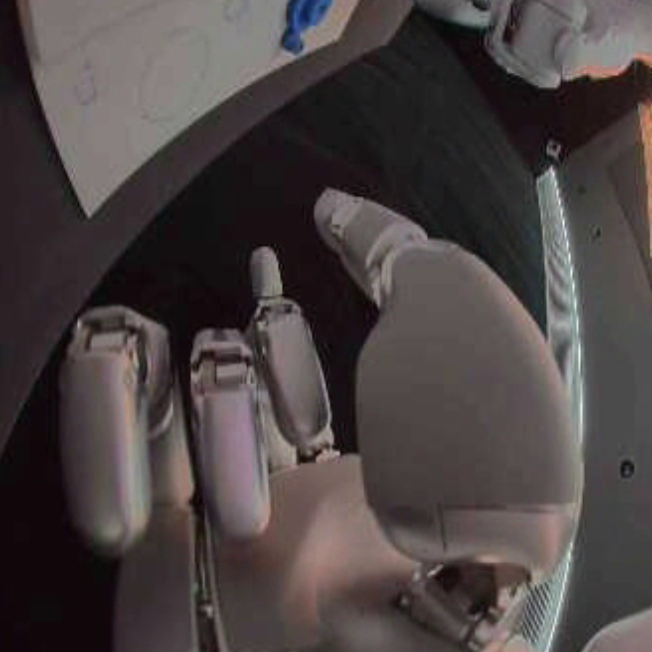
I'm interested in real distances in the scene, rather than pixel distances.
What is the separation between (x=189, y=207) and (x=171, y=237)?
3.7cm

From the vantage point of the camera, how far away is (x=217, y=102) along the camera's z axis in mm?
207

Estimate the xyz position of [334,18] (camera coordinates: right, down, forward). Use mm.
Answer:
(7, -312, 251)

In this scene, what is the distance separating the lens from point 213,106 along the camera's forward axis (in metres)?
0.207

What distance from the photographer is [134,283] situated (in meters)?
0.243

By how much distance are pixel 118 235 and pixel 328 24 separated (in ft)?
1.039

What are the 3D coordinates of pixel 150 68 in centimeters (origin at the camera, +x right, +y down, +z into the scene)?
(-11.1, -12.3, 11.3)

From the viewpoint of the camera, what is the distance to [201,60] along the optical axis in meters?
0.148

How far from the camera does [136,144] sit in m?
0.150

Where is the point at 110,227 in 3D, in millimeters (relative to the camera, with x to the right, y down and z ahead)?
(-192, -66, 187)

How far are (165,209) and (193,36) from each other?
0.174m

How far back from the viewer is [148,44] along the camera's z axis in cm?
9.8

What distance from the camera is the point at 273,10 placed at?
0.163 meters

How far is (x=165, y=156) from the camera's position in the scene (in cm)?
20.1

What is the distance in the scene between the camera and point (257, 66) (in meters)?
0.215
